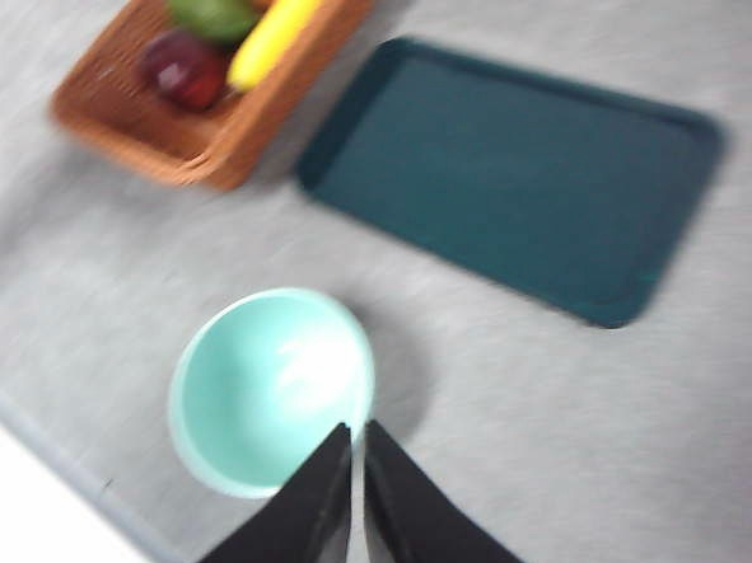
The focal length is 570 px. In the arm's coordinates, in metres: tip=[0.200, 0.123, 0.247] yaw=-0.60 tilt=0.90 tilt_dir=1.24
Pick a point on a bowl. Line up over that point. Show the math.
Bowl: at (278, 369)
Spot straight below the gripper: (482, 541)
Offset right in the picture ≈ -0.125 m
Offset up in the picture ≈ 0.111 m
Picture right, in the arm's axes = (cos(yaw), sin(yaw)) = (cos(-0.60), sin(-0.60)) = (0.825, -0.565)
Picture up, in the arm's axes = (-sin(yaw), cos(yaw)) = (0.565, 0.825)
Move = offset right × picture right + offset up × picture up = -0.125 × (0.825, -0.565) + 0.111 × (0.565, 0.825) = (-0.040, 0.162) m
Goal = tip + move = (0.200, 0.123) + (-0.040, 0.162) = (0.160, 0.285) m
Distance to move = √((-0.040)² + 0.162²) = 0.167 m
Lined up before moving (within 0.02 m)? 0.167 ≥ 0.02, so no
